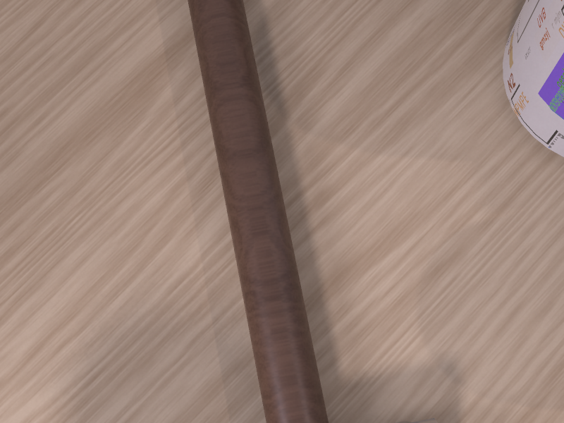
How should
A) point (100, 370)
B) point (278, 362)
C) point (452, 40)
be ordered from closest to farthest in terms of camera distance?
point (278, 362) < point (100, 370) < point (452, 40)

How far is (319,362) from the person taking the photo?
1.330ft

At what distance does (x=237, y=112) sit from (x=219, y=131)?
0.011m

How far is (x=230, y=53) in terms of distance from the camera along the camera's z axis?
16.34 inches

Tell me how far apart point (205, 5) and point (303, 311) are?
0.143m

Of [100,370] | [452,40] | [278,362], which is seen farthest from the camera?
[452,40]

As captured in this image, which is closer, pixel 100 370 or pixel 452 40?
pixel 100 370

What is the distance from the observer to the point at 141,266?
0.418 m

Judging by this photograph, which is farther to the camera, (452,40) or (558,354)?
(452,40)

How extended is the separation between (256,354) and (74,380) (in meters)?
0.082

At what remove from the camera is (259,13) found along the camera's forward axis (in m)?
0.447

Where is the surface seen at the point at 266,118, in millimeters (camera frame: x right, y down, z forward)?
(-7, -41, 418)

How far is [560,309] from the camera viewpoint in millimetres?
408

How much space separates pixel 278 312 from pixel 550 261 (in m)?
0.124

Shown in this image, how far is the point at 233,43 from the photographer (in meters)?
0.417

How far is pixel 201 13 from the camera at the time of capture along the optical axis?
423mm

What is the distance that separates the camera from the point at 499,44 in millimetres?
440

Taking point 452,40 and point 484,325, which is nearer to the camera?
point 484,325

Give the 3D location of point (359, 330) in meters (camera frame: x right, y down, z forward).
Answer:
(0.033, 0.052, 0.408)

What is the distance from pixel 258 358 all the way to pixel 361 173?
0.098 metres

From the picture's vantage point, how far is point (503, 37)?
44.1 centimetres

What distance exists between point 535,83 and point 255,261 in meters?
0.136

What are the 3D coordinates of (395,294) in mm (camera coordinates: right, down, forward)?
(50, 36, 412)
